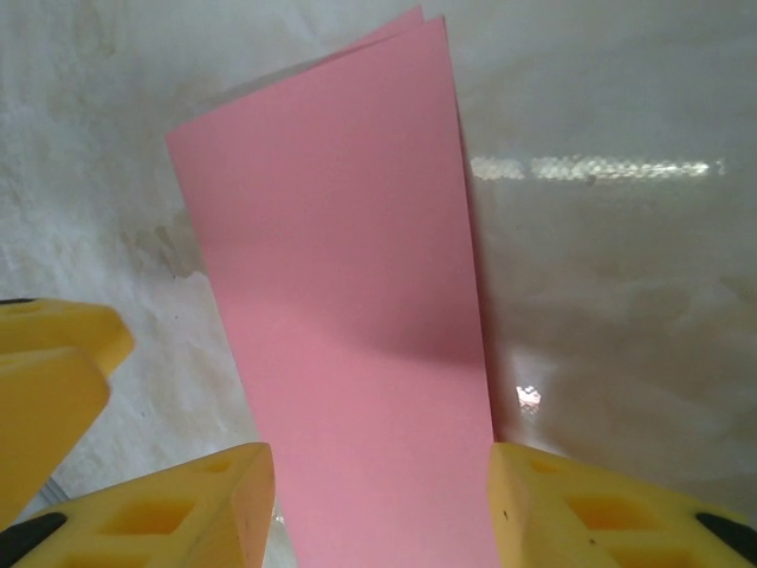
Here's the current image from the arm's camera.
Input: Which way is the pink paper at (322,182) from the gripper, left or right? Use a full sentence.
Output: To bring the tool in line with the pink paper at (322,182), nudge it left.
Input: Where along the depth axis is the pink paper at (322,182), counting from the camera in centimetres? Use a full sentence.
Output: From the lens, the pink paper at (322,182) is about 12.0 centimetres away.
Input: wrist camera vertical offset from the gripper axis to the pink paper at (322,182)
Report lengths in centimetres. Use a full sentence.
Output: In the tool frame, the up-or-down offset from the tool line to the pink paper at (322,182) is 4.5 centimetres up.
